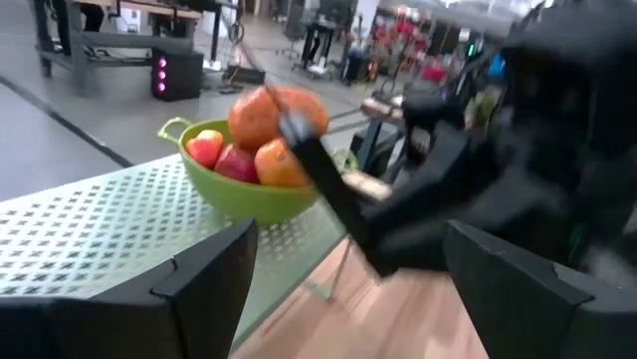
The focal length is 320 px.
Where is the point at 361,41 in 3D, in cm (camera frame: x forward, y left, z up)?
(523.0, -66.1, 228.8)

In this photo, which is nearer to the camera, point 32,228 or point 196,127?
point 32,228

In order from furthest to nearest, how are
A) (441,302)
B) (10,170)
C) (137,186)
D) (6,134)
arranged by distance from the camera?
1. (6,134)
2. (10,170)
3. (441,302)
4. (137,186)

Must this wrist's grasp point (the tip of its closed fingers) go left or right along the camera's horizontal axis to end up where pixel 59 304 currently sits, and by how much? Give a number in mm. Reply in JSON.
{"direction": "left", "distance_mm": 40}

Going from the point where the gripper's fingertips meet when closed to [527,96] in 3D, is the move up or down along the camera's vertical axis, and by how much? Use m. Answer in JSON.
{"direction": "up", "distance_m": 0.061}

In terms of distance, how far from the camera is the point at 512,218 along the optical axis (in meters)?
0.135

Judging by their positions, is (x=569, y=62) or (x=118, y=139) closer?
(x=569, y=62)

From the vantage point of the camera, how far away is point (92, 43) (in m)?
2.863

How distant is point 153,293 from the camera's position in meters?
0.059

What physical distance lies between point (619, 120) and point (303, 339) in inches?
15.04

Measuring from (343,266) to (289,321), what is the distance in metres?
0.152

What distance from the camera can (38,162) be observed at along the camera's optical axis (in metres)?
2.036

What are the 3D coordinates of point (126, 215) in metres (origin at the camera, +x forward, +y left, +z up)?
(0.296, 0.180, -0.031)

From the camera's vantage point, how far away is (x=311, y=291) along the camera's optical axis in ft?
1.564

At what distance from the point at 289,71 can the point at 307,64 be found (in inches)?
17.88

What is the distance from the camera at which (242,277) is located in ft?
0.299

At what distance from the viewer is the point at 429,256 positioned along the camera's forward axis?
14.5 cm

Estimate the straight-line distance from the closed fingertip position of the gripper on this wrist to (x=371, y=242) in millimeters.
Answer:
40

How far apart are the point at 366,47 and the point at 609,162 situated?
18.243ft

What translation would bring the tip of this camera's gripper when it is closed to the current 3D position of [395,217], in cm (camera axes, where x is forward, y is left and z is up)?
(5.0, -2.7, 0.1)

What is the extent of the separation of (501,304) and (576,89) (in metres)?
0.108

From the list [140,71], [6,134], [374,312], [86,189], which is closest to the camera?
[86,189]

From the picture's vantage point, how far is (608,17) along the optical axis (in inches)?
5.00

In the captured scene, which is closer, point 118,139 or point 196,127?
point 196,127

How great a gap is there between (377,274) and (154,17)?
424.9cm

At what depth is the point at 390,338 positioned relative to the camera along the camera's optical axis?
0.440 metres

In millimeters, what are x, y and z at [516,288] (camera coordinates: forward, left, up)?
(71, -44, -24)
